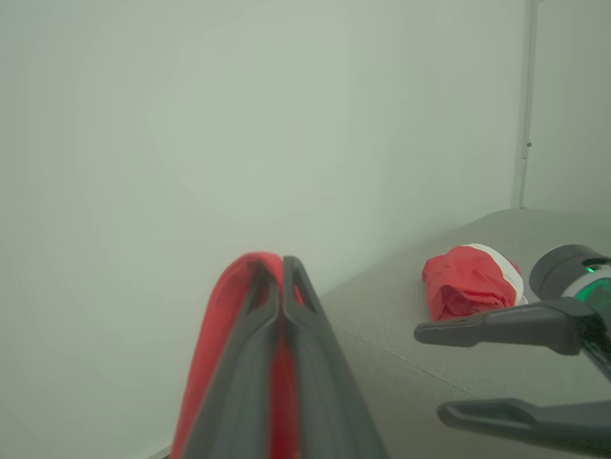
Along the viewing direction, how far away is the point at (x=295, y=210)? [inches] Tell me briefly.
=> Around 31.2in.
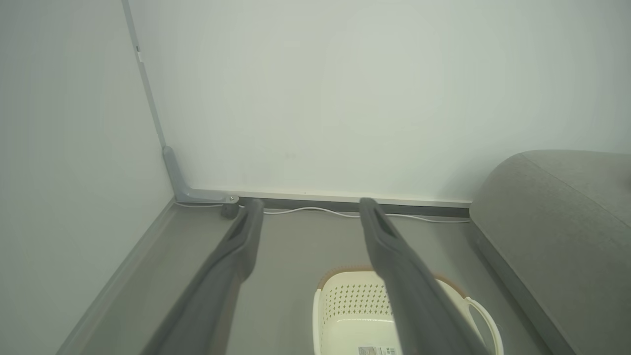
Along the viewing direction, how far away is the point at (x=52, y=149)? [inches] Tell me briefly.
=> Around 15.3in.
